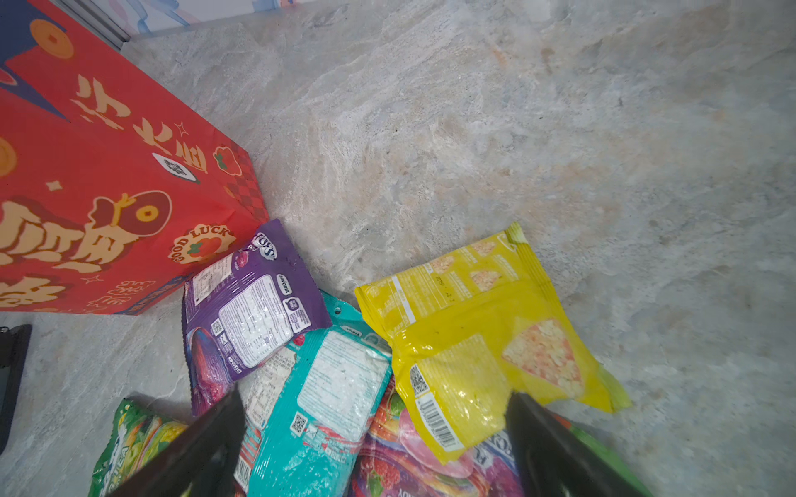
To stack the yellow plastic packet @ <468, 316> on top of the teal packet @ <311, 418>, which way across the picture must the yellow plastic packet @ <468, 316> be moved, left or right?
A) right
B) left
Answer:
B)
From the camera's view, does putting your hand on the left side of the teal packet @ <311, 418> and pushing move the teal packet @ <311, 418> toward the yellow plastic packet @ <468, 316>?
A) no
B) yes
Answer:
B)
